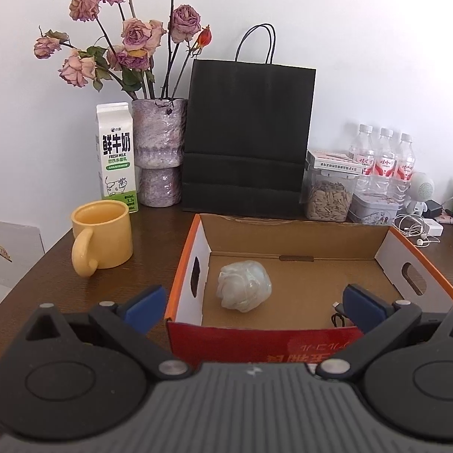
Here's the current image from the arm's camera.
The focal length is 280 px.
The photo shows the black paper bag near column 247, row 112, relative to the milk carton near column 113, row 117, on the right.
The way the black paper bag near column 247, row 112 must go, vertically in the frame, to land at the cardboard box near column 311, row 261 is down.
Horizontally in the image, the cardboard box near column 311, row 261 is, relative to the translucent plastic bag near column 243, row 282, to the right.
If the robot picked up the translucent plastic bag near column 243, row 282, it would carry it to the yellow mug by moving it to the left in the frame.
